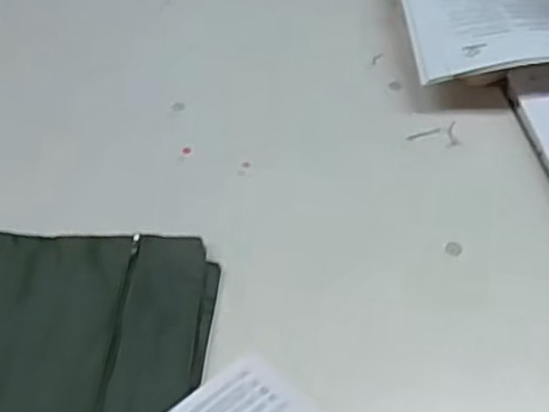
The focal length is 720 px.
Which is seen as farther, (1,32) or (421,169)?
(1,32)

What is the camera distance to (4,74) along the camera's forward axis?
0.82m

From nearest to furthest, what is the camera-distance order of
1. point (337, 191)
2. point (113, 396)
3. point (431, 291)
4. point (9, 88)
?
point (113, 396) < point (431, 291) < point (337, 191) < point (9, 88)

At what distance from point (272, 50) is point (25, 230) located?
1.173 ft

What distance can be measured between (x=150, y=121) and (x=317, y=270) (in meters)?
0.26

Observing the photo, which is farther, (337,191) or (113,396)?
(337,191)

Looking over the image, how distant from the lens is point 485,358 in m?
0.60

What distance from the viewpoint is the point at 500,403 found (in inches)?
22.53

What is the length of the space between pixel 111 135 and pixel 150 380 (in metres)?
0.29

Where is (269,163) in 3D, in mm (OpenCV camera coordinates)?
(-6, -44, 727)

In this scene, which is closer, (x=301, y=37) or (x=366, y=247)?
(x=366, y=247)

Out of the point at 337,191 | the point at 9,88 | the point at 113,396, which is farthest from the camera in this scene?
the point at 9,88

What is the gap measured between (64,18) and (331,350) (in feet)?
1.86

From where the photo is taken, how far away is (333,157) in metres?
0.73

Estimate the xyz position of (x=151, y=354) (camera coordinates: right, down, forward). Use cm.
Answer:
(-10.1, 12.0, 58.6)

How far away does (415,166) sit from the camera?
28.49 inches

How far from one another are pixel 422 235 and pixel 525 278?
9.0 centimetres

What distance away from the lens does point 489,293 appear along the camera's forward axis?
0.63 meters

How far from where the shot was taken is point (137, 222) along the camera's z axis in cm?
69.5

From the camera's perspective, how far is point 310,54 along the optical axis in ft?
2.74

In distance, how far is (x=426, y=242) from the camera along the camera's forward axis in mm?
667

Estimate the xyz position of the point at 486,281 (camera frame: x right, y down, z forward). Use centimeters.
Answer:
(17.8, 6.3, 64.1)

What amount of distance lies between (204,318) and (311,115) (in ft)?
0.88
